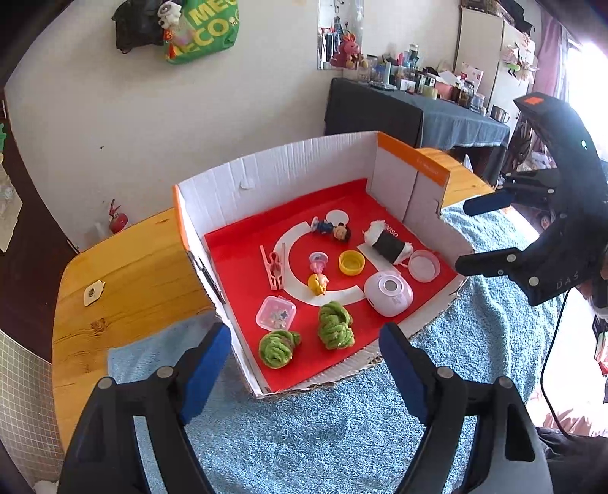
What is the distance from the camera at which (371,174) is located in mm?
330

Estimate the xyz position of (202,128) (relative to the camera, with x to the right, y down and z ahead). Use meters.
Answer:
(-0.493, -0.636, 0.889)

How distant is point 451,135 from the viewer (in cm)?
77.5

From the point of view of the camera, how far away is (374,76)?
34.12 inches

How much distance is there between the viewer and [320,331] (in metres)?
0.202

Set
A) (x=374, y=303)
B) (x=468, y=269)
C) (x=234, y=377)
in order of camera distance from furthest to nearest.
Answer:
(x=374, y=303), (x=234, y=377), (x=468, y=269)

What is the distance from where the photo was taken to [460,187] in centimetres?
40.2

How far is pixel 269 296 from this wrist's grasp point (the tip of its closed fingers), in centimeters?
10.6

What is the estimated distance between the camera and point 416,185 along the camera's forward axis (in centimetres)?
27.0

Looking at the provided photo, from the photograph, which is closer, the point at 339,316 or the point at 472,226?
the point at 339,316

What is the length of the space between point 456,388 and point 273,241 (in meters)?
0.260

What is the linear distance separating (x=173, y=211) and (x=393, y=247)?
1.145ft

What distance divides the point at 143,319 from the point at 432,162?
400mm

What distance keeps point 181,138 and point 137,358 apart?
105.4 centimetres

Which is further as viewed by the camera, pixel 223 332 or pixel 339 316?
pixel 339 316

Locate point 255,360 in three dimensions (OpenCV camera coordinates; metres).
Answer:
(-0.048, 0.092, 0.200)

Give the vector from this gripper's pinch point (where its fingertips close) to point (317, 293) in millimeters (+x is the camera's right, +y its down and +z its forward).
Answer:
(12, -2, 107)

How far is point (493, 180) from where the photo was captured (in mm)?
1312

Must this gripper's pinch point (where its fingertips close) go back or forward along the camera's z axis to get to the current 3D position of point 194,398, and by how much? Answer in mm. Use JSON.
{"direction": "back", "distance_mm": 63}

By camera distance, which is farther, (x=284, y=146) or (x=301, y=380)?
(x=284, y=146)

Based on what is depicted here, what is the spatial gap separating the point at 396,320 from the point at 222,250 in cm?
21.9

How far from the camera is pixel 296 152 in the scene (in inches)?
9.84

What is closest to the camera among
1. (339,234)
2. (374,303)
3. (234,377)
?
(234,377)

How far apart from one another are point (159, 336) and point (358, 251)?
258mm

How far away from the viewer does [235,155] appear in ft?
3.576

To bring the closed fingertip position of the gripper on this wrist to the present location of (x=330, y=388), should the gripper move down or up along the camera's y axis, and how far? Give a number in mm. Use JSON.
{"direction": "down", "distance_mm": 83}

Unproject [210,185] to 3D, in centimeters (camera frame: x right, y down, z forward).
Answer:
(-10.0, -8.1, 22.0)
